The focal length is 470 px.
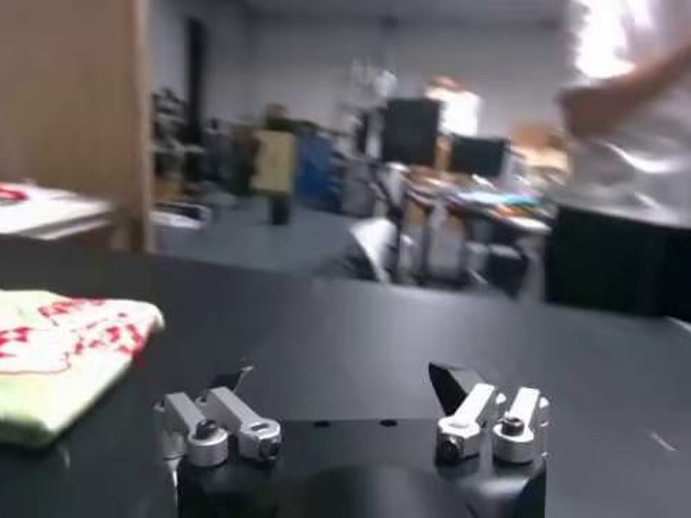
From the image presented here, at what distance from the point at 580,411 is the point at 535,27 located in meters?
8.268

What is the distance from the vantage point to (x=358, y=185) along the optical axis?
21.794ft

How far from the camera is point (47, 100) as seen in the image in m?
1.455

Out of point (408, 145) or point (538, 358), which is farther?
point (408, 145)

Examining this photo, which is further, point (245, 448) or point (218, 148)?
point (218, 148)

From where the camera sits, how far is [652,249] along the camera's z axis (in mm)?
899

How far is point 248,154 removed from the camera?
7.745m

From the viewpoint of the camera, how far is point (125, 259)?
2.301 ft

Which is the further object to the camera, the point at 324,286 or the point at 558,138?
the point at 558,138

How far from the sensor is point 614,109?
36.60 inches

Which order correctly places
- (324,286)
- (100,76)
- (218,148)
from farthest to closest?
(218,148), (100,76), (324,286)

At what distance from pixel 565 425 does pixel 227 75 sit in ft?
26.425

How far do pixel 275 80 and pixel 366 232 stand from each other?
5.113m

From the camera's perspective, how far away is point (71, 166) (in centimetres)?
152.5

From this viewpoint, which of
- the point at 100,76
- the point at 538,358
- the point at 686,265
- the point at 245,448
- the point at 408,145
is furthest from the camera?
the point at 408,145

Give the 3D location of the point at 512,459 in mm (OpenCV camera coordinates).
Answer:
(54, 65, 152)

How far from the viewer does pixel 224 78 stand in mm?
7511

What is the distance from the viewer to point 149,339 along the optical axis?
458 millimetres

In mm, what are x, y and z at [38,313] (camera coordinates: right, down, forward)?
(-268, 47, 387)

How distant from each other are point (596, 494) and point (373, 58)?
8074 millimetres

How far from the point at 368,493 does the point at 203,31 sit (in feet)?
27.965

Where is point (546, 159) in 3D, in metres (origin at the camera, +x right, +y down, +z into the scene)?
(2.892, -1.428, 6.831)

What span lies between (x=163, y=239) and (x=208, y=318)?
12.948ft
